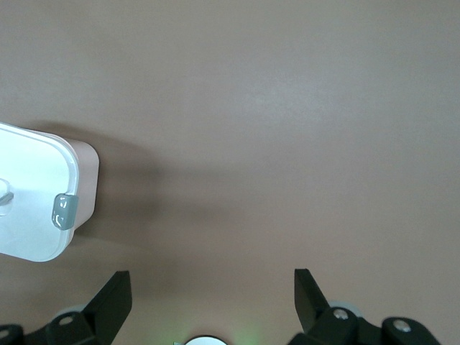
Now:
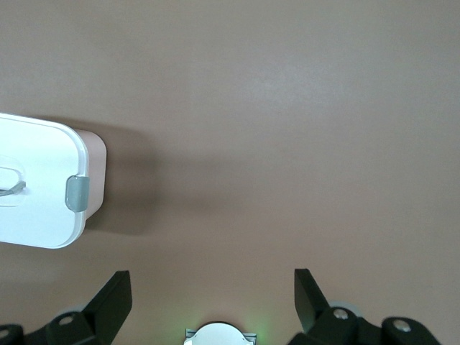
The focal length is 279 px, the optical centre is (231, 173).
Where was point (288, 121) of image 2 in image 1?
[279, 135]
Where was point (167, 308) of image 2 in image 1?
[156, 321]
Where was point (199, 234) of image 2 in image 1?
[189, 246]
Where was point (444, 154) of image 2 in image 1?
[432, 171]
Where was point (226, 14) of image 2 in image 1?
[220, 31]
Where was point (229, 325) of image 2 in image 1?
[217, 339]
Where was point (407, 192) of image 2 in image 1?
[396, 208]
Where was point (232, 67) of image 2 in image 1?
[224, 83]
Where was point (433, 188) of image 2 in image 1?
[422, 204]
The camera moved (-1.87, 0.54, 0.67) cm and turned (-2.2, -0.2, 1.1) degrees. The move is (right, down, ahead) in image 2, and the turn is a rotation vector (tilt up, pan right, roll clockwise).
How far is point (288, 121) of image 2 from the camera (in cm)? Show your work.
In image 1: (279, 135)
Lens distortion: small
Corrected for the turn = (279, 135) rotated by (2.2, 0.2, -1.1) degrees = (279, 123)
Shift in x = 279 - 288 = -9 px, too small to triangulate
Estimated depth ~ 61.4 cm
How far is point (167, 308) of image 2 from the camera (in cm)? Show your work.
In image 1: (156, 321)
Lens distortion: small
Corrected for the turn = (156, 321) rotated by (2.2, 0.2, -1.1) degrees = (161, 309)
Shift in x = 161 - 167 = -6 px, too small to triangulate
Estimated depth ~ 72.0 cm
